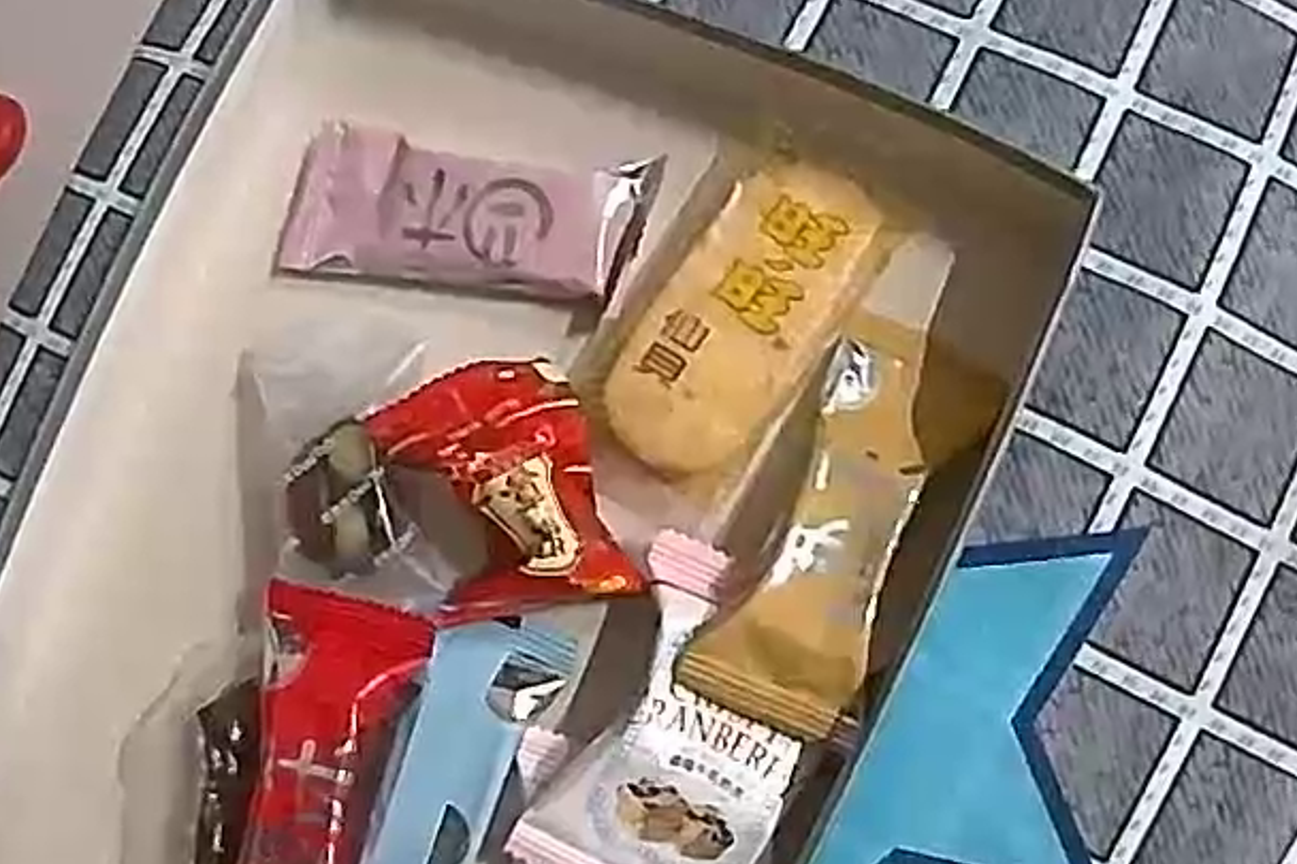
If the red pack at <318, 807> gets towed away from the middle of the image, which side goes last, left or right?
=> right
If the picture were mirrored horizontally, on which side of the pink bar would the yellow cracker pack at <756, 338> show up, right or left?
=> left
Of the pink bar and the yellow cracker pack at <756, 338>, how many sit further right in the photo than the yellow cracker pack at <756, 338>: none or one?
=> none
